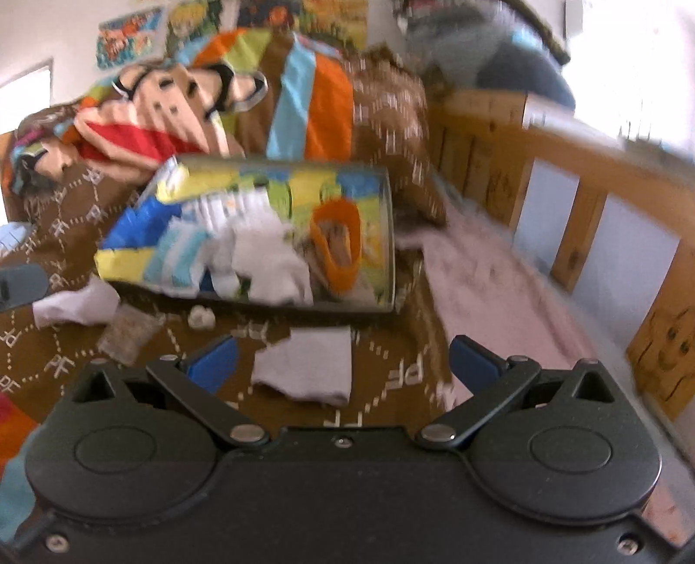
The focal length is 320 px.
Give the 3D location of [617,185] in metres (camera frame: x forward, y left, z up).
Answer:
(0.309, -0.365, 0.111)

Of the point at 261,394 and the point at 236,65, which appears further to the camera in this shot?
the point at 236,65

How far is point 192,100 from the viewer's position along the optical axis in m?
0.525

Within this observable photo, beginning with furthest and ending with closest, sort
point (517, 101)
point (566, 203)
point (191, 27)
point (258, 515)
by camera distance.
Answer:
point (191, 27) → point (517, 101) → point (566, 203) → point (258, 515)

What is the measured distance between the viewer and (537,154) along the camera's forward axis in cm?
48.5

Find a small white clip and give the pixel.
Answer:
[200,318]

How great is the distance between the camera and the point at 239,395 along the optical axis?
0.835 ft

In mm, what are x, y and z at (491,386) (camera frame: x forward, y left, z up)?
(72, -37, -30)

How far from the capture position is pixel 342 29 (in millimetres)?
1050

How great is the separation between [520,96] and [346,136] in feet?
1.248

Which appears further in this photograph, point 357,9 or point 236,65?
point 357,9

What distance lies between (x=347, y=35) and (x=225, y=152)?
0.906 m

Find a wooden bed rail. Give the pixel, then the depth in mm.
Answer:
[586,173], 367 mm

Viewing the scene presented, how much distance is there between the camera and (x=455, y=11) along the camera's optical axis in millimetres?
751

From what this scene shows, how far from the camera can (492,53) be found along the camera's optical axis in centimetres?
72.0

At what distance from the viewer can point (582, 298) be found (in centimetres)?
37.7

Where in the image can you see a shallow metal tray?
(389, 243)

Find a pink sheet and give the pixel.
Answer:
[491,278]

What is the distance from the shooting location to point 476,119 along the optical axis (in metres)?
0.718

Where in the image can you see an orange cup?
(338, 243)

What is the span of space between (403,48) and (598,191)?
1078mm

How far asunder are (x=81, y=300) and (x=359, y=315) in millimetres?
308

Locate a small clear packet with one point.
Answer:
[127, 336]
